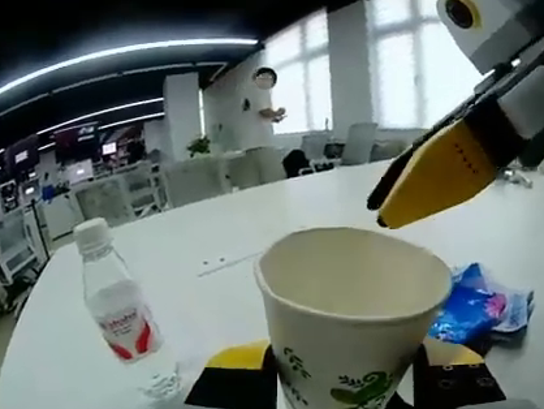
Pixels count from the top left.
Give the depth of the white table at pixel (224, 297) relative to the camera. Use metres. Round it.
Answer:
In camera coordinates, the white table at pixel (224, 297) has a depth of 0.39 m.
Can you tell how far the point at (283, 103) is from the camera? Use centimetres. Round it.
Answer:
The point at (283, 103) lies at roughly 429 cm from the camera.
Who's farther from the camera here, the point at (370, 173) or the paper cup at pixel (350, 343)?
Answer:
Between the point at (370, 173) and the paper cup at pixel (350, 343), the greater distance from the camera belongs to the point at (370, 173).
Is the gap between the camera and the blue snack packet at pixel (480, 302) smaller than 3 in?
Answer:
No.
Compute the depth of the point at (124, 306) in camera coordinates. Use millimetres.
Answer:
In camera coordinates, the point at (124, 306) has a depth of 188 mm.
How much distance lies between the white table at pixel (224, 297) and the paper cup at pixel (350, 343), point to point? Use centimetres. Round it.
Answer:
Going straight from the white table at pixel (224, 297) to the paper cup at pixel (350, 343) covers 35 cm.
